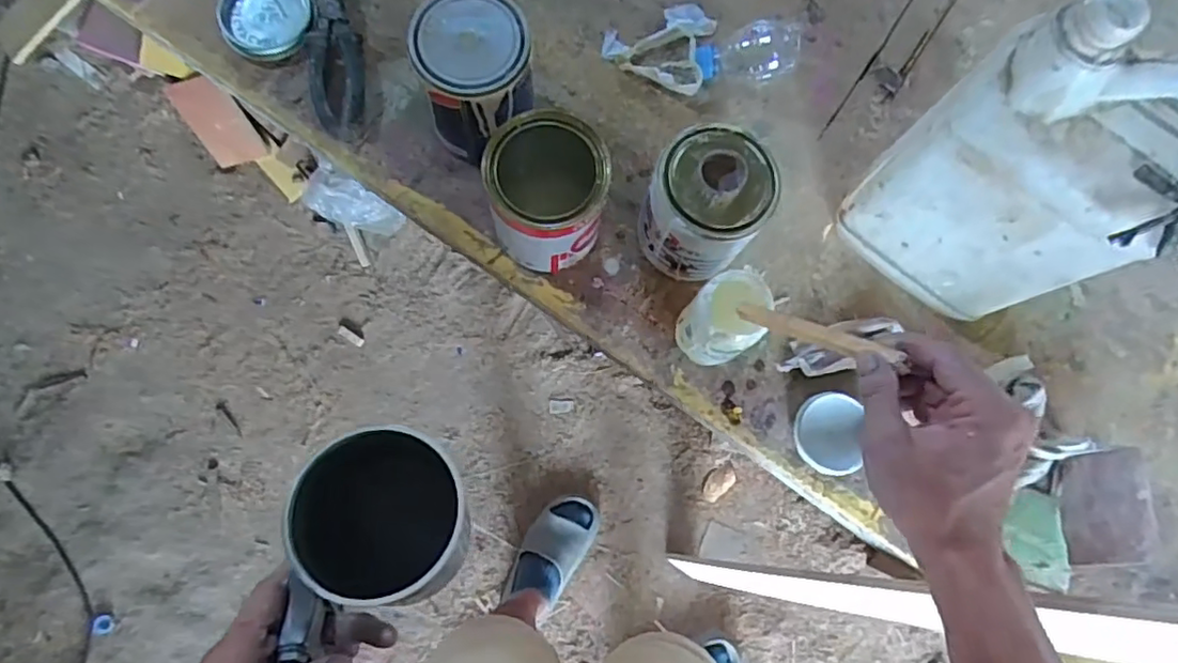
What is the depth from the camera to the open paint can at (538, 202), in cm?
61.9
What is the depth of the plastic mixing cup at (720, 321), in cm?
60.6
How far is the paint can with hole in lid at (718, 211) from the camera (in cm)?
62.1
